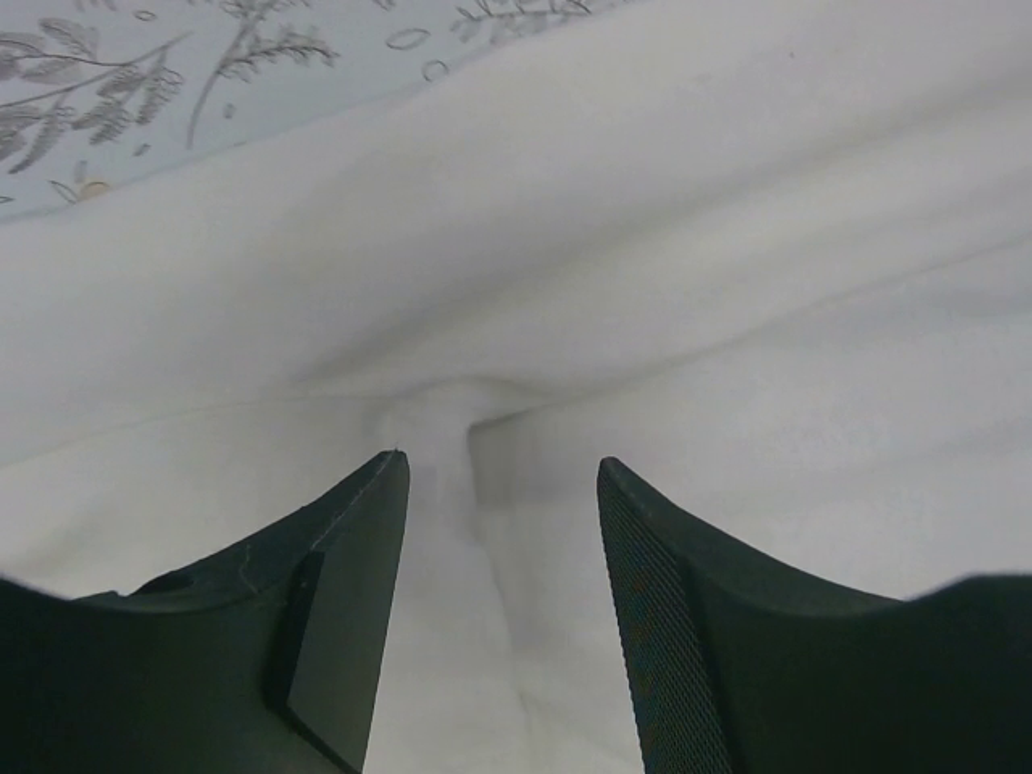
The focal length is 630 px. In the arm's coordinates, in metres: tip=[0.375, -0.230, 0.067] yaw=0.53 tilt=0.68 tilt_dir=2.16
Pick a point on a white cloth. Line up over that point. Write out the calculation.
White cloth: pixel (707, 242)
Where the gripper would land: (507, 423)
Gap right in the image ≈ 0.056 m
Gap up in the image ≈ 0.053 m
Image right, in the arm's axes = (cos(yaw), sin(yaw)) = (cos(0.53), sin(0.53)) = (0.863, 0.506)
Image up, in the arm's axes = (-sin(yaw), cos(yaw)) = (-0.506, 0.863)
Move = gap right × image right + gap up × image up = 0.056 × (0.863, 0.506) + 0.053 × (-0.506, 0.863) = (0.022, 0.074) m
Target = tip + move = (0.375, -0.230) + (0.022, 0.074) = (0.397, -0.156) m
Length of the move = √(0.022² + 0.074²) = 0.077 m
Lined up before moving (within 0.02 m)? 0.077 ≥ 0.02, so no
